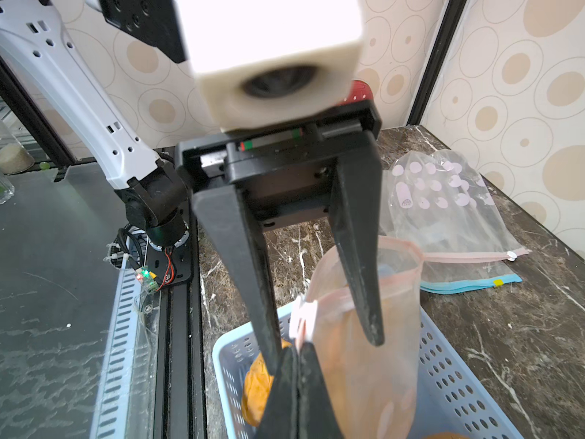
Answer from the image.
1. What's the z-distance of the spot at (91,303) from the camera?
About 39.6 centimetres.
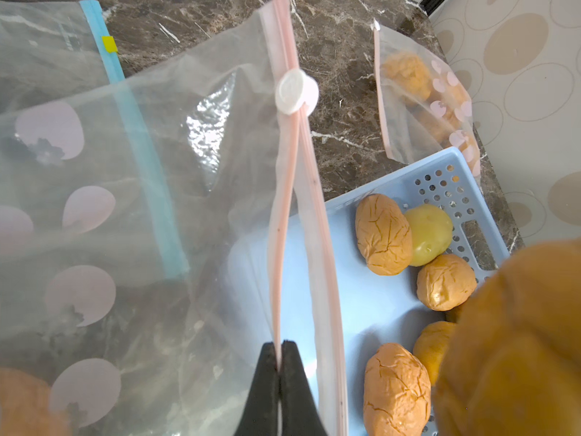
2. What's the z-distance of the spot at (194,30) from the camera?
About 27.5 centimetres.
